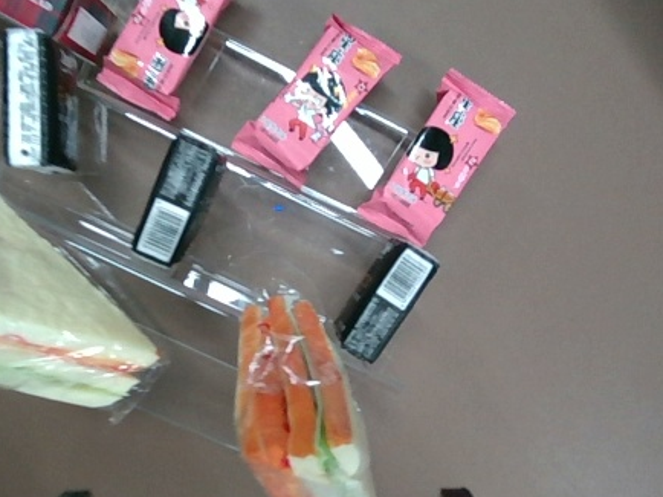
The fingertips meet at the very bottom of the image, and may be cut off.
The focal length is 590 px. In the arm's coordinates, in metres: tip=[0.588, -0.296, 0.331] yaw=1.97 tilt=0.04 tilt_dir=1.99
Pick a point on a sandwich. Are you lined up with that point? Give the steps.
Sandwich: at (304, 419)
Going straight down, the gripper lands at: (278, 371)
Error right in the image: about 0.012 m
Error up in the image: about -0.016 m
Image right, in the arm's axes = (cos(yaw), sin(yaw)) = (cos(1.97), sin(1.97)) = (-0.389, 0.921)
Image up, in the arm's axes = (-sin(yaw), cos(yaw)) = (-0.921, -0.389)
Move = error right * image right + error up * image up = 0.012 * (-0.389, 0.921) + (-0.016) * (-0.921, -0.389) = (0.010, 0.017) m
New position = tip + move = (0.588, -0.296) + (0.010, 0.017) = (0.598, -0.279) m
Distance to move = sqrt(0.010^2 + 0.017^2) = 0.01972 m
Lined up (within 0.02 m)? 0.01972 < 0.02, so yes
